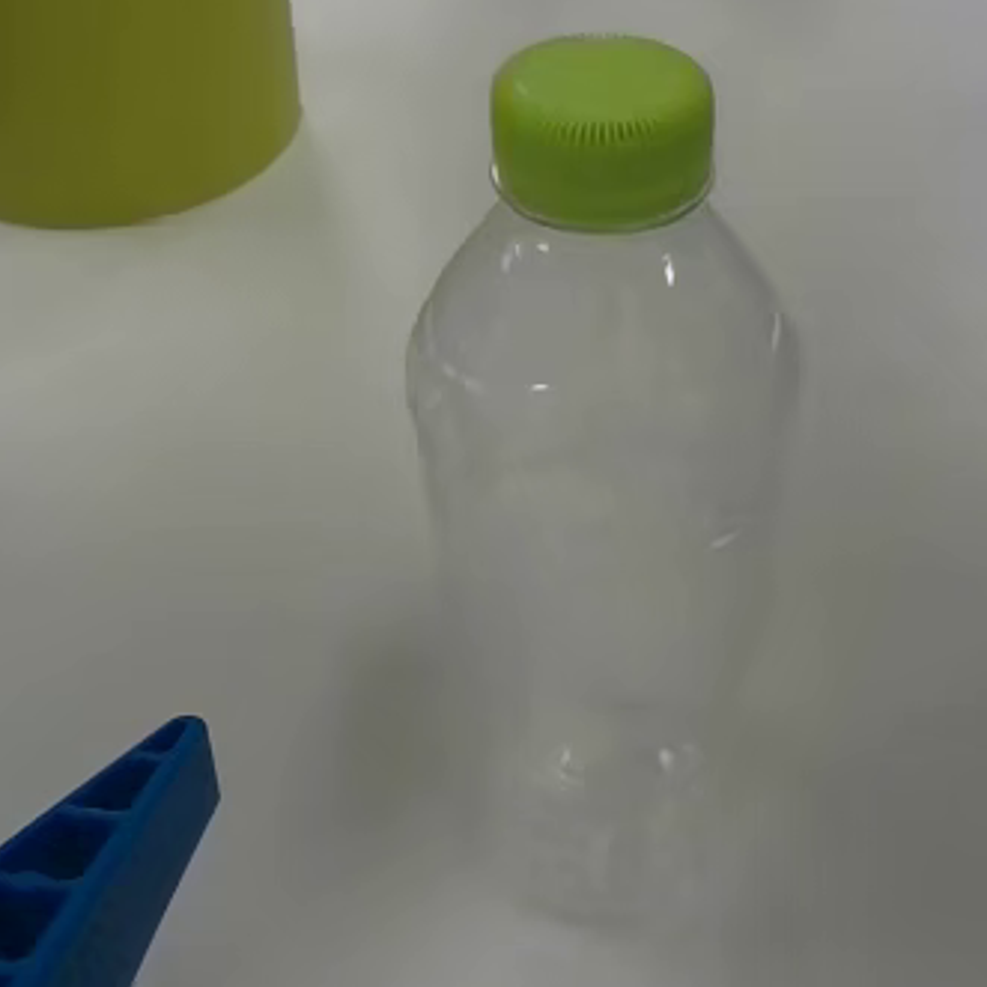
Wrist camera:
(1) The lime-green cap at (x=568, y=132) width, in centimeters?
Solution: ~2.9 cm
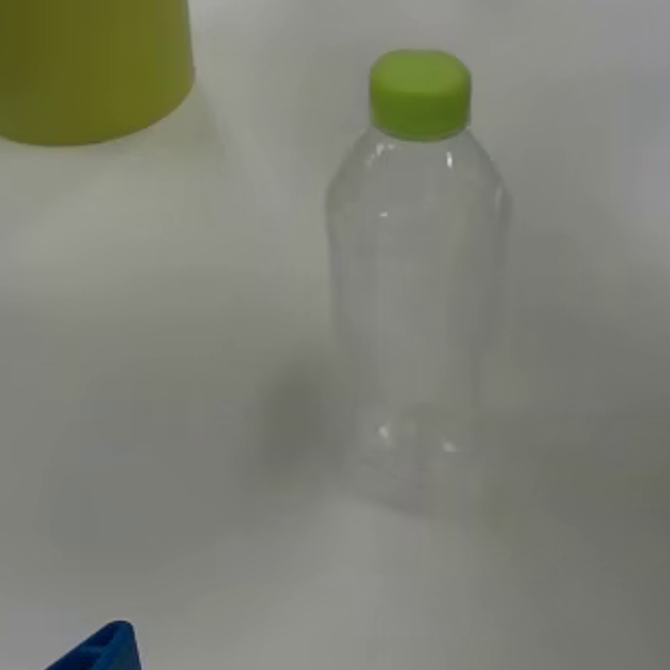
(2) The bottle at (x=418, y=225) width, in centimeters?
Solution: ~6.2 cm
